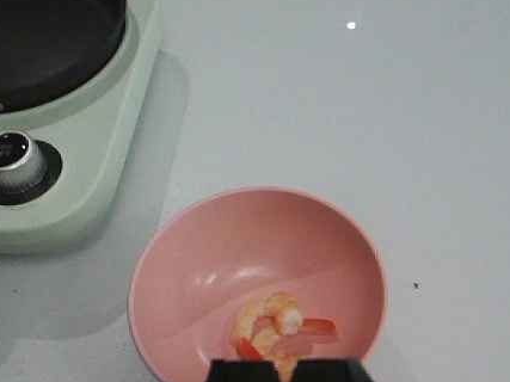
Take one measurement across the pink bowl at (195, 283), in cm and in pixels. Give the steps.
True size ≈ 13.1 cm
Opposite edges: (129, 308), (383, 272)
Size in the image = sqrt((383 - 129)^2 + (308 - 272)^2) = 257 px
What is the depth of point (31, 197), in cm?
33.6
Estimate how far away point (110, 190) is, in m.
0.35
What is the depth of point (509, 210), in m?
0.39
